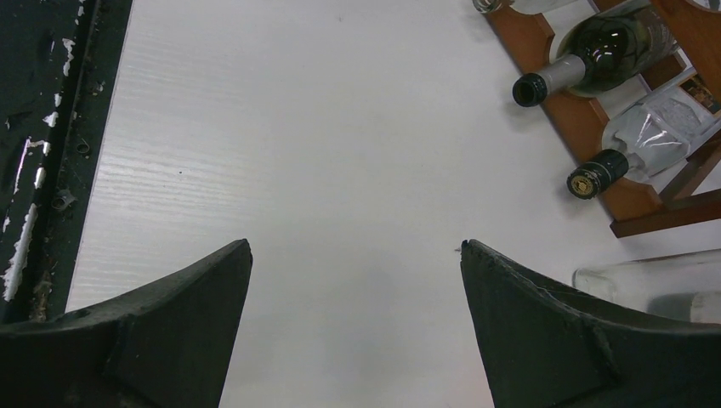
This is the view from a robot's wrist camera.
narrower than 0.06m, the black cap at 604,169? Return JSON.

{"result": true}

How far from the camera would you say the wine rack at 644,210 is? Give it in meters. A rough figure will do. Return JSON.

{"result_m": 0.34}

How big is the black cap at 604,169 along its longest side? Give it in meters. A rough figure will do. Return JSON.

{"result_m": 0.05}

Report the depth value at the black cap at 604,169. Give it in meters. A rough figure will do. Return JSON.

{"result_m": 0.31}

